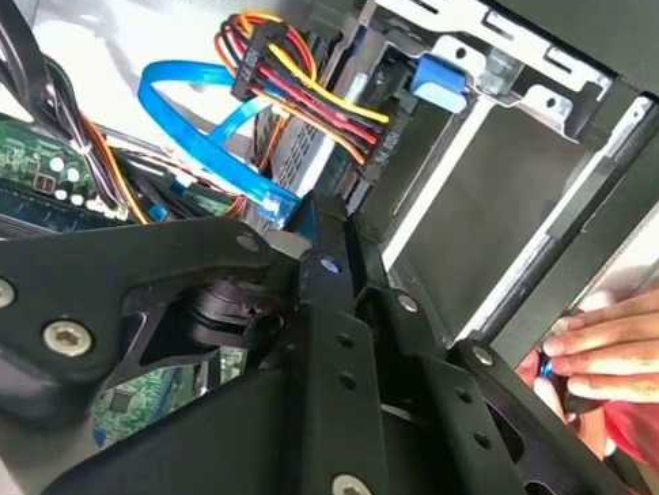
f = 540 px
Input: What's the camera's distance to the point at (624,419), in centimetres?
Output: The camera sees the point at (624,419) at a depth of 65.3 centimetres.
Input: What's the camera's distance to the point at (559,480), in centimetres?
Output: The camera sees the point at (559,480) at a depth of 9.6 centimetres.
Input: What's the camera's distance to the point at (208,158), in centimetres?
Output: The camera sees the point at (208,158) at a depth of 16.3 centimetres.
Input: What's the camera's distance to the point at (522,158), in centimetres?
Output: The camera sees the point at (522,158) at a depth of 24.0 centimetres.
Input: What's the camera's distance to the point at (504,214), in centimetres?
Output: The camera sees the point at (504,214) at a depth of 24.1 centimetres.
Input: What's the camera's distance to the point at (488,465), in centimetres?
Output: The camera sees the point at (488,465) at a depth of 7.8 centimetres.
